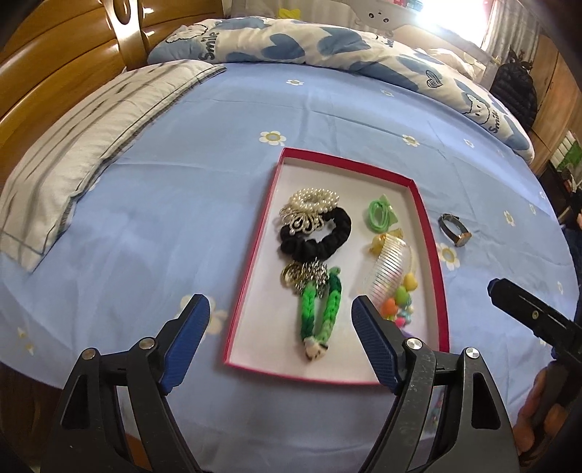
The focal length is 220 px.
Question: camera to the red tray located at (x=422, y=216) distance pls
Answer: 26.6 cm

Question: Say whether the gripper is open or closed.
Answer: The gripper is open, with its black fingers spread apart.

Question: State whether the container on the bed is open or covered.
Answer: Open, with no lid on

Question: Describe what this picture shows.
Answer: Black gripper fingers reach over a bed with a blue floral sheet, where a white tray with a red rim holds beaded jewellery and other small accessories.

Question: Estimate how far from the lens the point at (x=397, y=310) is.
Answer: 19.7 cm

